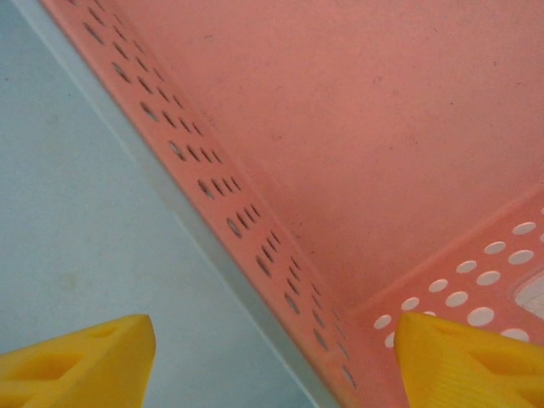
how do i move the hand so it points straight at the pink basket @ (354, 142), left/right and up/down
In m, please.
Move the gripper 0.041 m to the right and 0.027 m up.

Tell me the along-axis distance from the gripper's tips to the pink basket. In m, please.
0.096 m from the fingertips.

